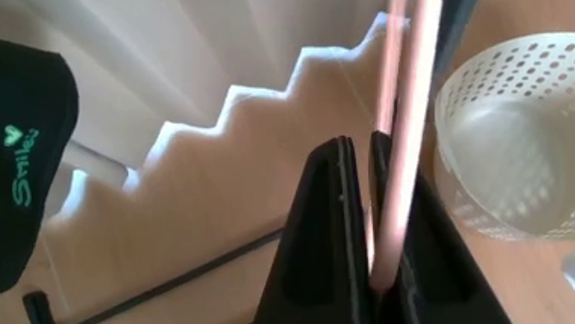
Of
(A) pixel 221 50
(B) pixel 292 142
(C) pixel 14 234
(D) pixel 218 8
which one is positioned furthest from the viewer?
(B) pixel 292 142

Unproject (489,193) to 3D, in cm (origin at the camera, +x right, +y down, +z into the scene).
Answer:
(46.0, 7.0, 109.3)

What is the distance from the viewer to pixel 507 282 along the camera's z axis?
1.063 meters

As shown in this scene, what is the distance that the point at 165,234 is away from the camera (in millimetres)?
1184

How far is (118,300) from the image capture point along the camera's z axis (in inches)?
45.46

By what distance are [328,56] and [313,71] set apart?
53 mm

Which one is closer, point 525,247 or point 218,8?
point 218,8

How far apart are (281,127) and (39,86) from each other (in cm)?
74.7

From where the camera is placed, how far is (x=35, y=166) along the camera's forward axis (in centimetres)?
53.0

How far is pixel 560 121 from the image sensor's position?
107.2cm

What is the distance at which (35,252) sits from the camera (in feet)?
3.960

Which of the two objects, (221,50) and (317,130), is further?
(317,130)

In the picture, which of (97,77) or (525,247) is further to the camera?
(525,247)

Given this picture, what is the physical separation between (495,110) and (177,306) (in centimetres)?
87.1

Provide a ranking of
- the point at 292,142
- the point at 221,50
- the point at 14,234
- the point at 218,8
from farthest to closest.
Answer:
the point at 292,142
the point at 221,50
the point at 218,8
the point at 14,234

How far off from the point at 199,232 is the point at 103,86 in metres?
0.418

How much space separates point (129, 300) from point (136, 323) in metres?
0.055

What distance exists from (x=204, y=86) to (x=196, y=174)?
0.247 meters

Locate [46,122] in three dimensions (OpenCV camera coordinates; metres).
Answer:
(-0.248, -0.041, 0.527)

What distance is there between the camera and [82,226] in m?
1.212

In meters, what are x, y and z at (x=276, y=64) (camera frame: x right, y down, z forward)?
(-0.021, -0.209, 1.059)

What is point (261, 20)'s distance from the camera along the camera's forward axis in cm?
88.3

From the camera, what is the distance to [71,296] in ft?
3.841
